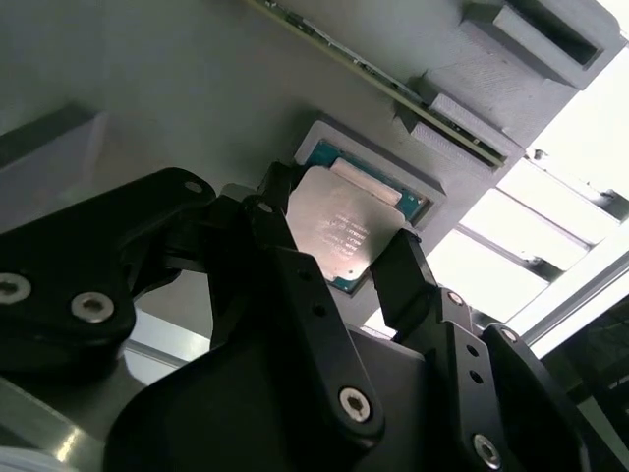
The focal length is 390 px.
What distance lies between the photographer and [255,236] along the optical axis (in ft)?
0.315

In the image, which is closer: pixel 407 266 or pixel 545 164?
pixel 407 266

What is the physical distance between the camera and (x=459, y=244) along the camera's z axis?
17.8cm

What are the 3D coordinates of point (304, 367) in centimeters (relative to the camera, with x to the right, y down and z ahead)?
(-0.1, 2.2, 6.5)

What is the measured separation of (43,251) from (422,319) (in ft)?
0.314

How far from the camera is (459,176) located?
15.2 centimetres

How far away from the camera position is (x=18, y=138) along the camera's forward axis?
0.116m

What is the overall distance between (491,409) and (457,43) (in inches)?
4.39

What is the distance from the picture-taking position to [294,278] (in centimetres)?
8.3

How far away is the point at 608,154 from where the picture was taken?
0.154 m

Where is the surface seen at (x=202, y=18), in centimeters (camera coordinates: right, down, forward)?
(-3.6, -7.1, 12.7)

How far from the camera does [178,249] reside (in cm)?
10.6

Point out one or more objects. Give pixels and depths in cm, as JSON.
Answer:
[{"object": "cpu", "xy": [344, 231], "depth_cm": 15.1}]

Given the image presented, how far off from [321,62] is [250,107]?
0.030 meters

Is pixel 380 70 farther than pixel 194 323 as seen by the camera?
No

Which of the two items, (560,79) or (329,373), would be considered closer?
(329,373)

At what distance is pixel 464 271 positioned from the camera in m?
0.187

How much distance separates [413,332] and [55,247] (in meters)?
0.091
